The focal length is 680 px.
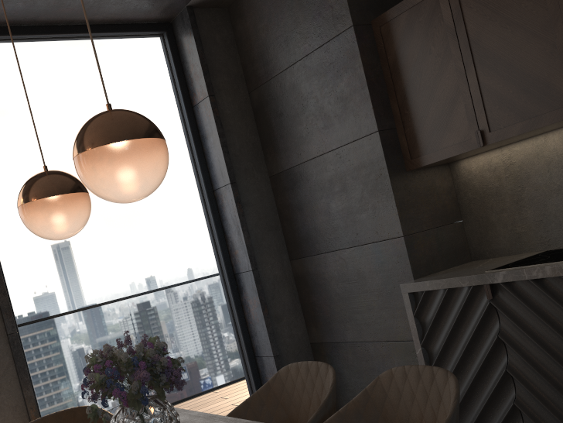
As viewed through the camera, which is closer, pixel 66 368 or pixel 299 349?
pixel 66 368

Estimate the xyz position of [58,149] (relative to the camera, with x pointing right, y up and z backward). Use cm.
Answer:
(-139, 38, -436)

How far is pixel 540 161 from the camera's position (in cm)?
356

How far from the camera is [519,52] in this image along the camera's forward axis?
10.4 feet

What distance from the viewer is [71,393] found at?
412cm

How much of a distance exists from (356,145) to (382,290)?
87 cm

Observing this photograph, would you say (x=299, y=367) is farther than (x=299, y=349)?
No

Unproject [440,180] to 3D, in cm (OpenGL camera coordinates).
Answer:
(94, 18, -402)

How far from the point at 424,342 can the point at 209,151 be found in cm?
203

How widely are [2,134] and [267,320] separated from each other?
201cm

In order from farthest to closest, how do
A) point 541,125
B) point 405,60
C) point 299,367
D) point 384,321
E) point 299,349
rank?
point 299,349 → point 384,321 → point 405,60 → point 541,125 → point 299,367

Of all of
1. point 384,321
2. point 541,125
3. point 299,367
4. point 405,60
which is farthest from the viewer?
point 384,321

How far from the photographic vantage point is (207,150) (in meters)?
4.80

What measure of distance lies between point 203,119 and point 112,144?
313cm

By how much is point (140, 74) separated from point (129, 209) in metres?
0.93

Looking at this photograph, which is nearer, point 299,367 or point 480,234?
point 299,367

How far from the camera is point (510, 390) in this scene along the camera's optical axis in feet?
10.6

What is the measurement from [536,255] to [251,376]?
2.20 meters

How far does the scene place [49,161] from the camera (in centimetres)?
432

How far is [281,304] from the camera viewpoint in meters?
4.70

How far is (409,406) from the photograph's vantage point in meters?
2.15

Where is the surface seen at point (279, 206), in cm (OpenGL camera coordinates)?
(-1, 3, -478)

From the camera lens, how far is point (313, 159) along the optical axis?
4.37 m
